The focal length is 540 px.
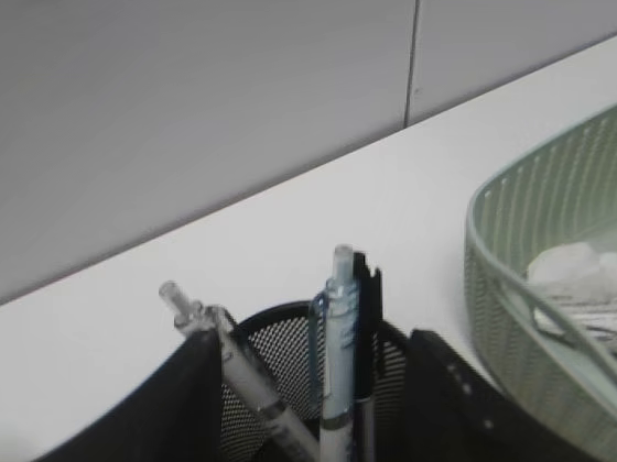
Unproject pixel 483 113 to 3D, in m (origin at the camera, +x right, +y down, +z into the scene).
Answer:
(0.133, -0.090, 0.417)

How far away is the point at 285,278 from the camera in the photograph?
0.321 m

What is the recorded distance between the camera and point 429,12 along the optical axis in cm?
36.6

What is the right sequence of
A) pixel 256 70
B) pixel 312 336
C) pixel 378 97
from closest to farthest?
pixel 312 336 < pixel 256 70 < pixel 378 97

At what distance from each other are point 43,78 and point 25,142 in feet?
0.117

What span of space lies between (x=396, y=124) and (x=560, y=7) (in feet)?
0.541

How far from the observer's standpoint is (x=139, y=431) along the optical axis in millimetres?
78

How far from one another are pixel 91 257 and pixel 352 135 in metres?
0.196

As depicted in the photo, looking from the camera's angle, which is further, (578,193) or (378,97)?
(378,97)

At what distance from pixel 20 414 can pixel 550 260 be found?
0.285m

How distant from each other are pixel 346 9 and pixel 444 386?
282 millimetres

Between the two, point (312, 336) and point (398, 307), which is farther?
point (398, 307)

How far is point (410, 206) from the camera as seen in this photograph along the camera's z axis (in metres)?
0.354

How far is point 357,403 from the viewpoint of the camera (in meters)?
0.182

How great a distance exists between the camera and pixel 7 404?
0.280m

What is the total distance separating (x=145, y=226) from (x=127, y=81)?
0.099 metres

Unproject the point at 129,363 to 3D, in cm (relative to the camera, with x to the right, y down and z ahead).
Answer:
(-9.6, 7.1, 29.1)

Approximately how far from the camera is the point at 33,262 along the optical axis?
319 mm

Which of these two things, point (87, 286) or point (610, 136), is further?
point (87, 286)

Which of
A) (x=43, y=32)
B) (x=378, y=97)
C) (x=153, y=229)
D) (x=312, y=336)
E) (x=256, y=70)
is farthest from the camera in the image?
(x=378, y=97)

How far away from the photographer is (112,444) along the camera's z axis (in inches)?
2.93

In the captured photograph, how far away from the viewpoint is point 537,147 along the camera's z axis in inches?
10.17

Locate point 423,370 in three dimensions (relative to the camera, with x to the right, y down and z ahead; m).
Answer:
(0.022, 0.026, 0.103)
